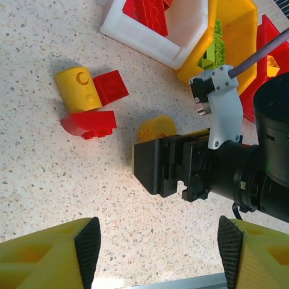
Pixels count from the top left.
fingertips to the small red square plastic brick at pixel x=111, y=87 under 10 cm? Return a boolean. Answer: false
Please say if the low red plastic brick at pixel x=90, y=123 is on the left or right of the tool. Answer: Hmm, left.
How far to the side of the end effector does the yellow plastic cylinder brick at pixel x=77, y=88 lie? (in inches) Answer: I'd say 3.2 in left.
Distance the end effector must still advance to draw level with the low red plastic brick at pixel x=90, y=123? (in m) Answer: 0.147 m in the pointing direction.
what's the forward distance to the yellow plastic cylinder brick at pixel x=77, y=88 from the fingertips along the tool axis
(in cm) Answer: 16.3 cm more.
